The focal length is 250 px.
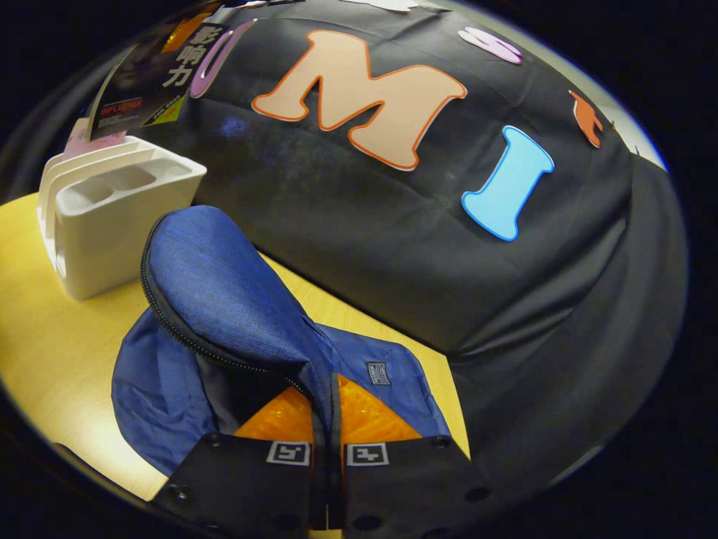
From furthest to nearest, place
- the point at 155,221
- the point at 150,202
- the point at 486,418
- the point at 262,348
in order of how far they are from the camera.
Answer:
the point at 486,418
the point at 155,221
the point at 150,202
the point at 262,348

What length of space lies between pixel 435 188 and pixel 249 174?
0.376 m

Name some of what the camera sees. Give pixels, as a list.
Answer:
- schoolbag (212, 299)

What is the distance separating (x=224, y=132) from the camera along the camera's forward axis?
1.239 ft

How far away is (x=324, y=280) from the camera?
507 millimetres

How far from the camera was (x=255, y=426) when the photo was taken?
0.072 meters

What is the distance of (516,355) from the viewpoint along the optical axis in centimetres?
54.3

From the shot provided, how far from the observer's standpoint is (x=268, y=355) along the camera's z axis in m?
0.092

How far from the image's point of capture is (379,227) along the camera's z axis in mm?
457

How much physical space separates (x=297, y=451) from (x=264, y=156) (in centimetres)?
51.1

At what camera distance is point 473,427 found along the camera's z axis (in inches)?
22.69

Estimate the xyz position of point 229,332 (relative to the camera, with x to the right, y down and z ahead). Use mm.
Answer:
(-54, 30, 87)

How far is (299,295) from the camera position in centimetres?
44.9

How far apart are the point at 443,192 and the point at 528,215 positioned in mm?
217

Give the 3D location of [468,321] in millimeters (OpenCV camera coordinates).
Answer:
(267, 138, 520)

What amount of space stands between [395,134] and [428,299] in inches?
15.37

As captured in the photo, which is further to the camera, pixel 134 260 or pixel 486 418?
pixel 486 418

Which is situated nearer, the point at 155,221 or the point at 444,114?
the point at 155,221
